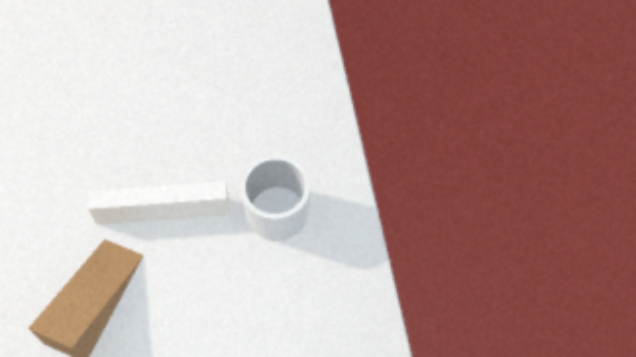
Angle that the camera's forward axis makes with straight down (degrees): 26
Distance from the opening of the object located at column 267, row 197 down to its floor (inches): 2.6
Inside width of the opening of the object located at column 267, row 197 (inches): 2.5
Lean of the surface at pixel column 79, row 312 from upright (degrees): 64
